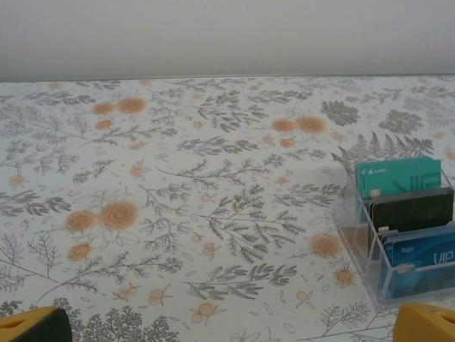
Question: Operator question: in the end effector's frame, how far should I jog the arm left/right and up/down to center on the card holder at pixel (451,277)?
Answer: 8.3 in to the right, 5.2 in down

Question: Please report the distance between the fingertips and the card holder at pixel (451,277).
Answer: 12.1 in

